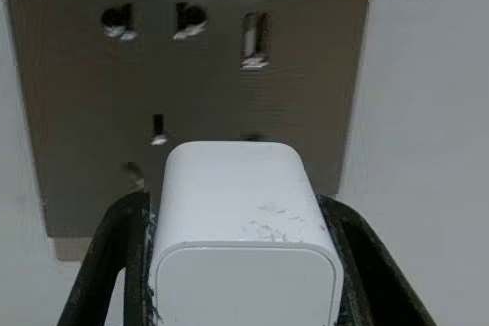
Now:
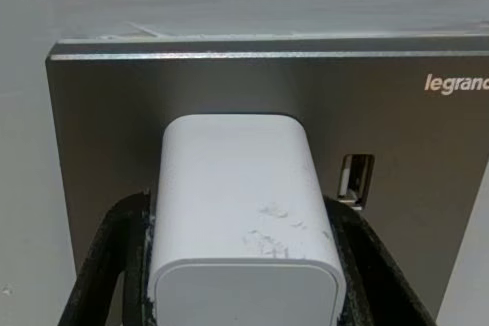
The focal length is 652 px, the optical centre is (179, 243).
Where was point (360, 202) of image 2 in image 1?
[266, 59]
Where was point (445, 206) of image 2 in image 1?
[336, 63]
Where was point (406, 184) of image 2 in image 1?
[301, 42]
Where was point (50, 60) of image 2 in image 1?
out of view
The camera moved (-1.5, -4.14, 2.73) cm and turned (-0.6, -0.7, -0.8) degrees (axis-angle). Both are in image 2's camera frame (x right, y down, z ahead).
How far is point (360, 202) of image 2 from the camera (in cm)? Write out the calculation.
Match in image 1: (266, 59)
Lens distortion: small
Corrected for the turn = (266, 59) rotated by (0.6, 0.7, 0.8) degrees = (277, 53)
Shift in y = 53 − 202 = -149 px
Pixels from centre = 53 − 243 = -190 px
Depth = (focal length × move down − pixels from centre × move ahead) / shift = (652 × (-4.14) − (-190) × 2.73) / (-149) = (-2699.28 − (-518.7)) / (-149) = -2180.58 / (-149) = 14.6 cm
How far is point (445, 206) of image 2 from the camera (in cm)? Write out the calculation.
Match in image 1: (336, 63)
Lens distortion: small
Corrected for the turn = (336, 63) rotated by (0.6, 0.7, 0.8) degrees = (347, 57)
Shift in y = 57 − 206 = -149 px
Pixels from centre = 57 − 243 = -186 px
Depth = (focal length × move down − pixels from centre × move ahead) / shift = (652 × (-4.14) − (-186) × 2.73) / (-149) = (-2699.28 − (-507.78)) / (-149) = -2191.5 / (-149) = 14.7 cm
